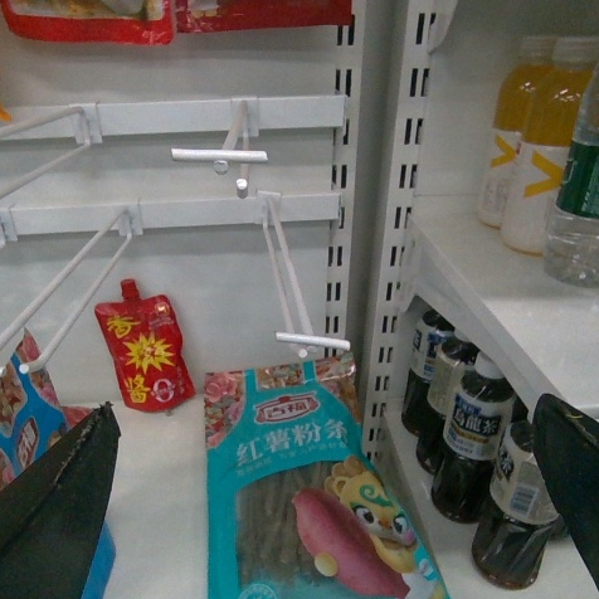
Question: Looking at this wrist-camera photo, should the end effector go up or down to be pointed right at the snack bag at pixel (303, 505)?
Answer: down

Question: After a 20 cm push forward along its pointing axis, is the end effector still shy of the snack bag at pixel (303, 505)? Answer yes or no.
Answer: Yes

